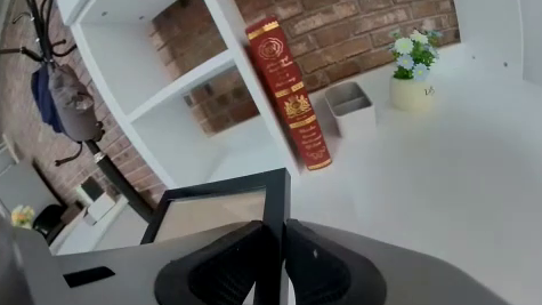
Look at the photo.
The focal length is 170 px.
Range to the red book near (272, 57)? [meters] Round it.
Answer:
0.23m.
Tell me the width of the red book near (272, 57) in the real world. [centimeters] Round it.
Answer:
5cm.
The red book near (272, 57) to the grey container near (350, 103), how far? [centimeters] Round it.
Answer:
24cm.
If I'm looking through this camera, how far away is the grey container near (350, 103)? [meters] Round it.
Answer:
0.38m.
